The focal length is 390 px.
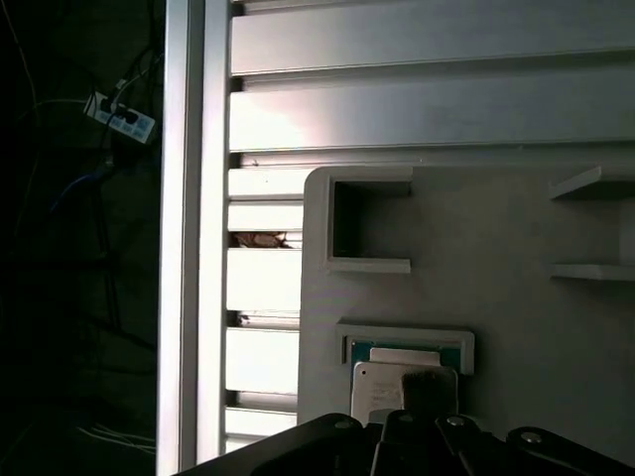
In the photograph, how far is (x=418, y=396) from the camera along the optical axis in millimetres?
143

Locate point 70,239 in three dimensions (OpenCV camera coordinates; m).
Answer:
(-0.760, -0.019, 1.211)

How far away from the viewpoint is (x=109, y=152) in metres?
1.18

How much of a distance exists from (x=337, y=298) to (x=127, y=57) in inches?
50.20

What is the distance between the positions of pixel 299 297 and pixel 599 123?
148 mm

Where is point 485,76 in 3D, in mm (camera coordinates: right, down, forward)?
(75, -74, 171)

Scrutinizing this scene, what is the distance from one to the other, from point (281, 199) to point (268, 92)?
0.182 feet

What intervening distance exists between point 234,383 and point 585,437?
15.5cm

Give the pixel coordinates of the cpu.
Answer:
(382, 382)

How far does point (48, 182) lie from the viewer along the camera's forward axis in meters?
1.25

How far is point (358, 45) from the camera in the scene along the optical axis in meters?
0.19

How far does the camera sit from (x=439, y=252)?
0.564 feet

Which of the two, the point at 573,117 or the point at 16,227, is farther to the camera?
the point at 16,227

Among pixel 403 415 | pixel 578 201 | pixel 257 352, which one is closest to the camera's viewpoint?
pixel 403 415

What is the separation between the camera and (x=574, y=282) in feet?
0.51

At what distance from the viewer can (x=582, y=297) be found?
15.4 centimetres

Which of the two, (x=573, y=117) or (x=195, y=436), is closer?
(x=573, y=117)

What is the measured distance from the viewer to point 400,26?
0.18 metres
